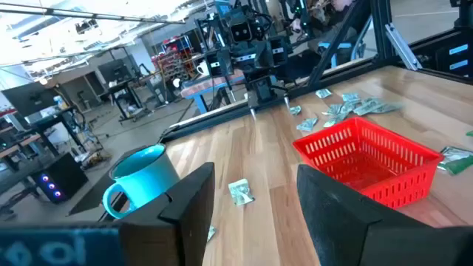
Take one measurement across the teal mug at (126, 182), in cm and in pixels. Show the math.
True size ~ 13.1 cm
Edge pixels: (102, 197), (169, 159)
Size in the image = sqrt((169 - 102)**2 + (197 - 159)**2) = 77 px
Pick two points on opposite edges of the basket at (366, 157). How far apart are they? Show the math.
True size ~ 15.9 cm
Edge pixels: (313, 133), (430, 187)
Size in the image = sqrt((430 - 313)**2 + (187 - 133)**2) = 129 px
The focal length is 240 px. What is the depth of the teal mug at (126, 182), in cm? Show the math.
Distance = focal length * true size / size in the image = 240 * 13.1 / 77 = 40.8 cm
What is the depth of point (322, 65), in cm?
70.4
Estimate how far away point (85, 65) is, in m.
4.05
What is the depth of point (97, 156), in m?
3.57
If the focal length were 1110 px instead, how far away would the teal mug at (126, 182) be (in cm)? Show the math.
Distance = focal length * true size / size in the image = 1110 * 13.1 / 77 = 188.8 cm
